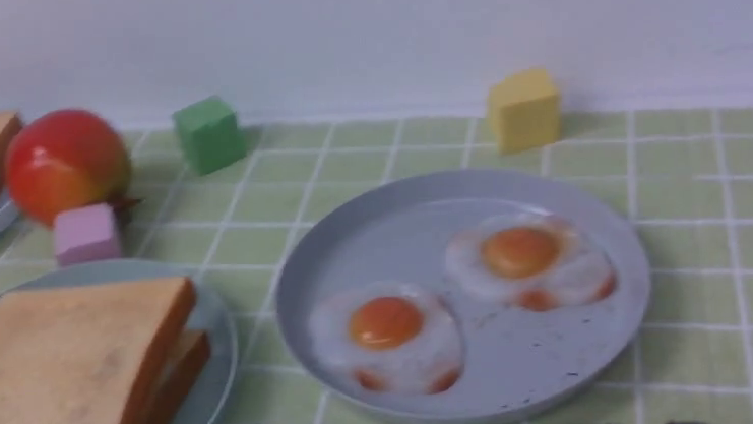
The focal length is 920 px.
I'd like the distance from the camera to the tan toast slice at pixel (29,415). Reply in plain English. 16.4 inches or so.
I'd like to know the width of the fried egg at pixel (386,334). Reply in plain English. I'd say 3.0 inches.
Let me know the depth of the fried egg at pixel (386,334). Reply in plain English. Maybe 18.3 inches.
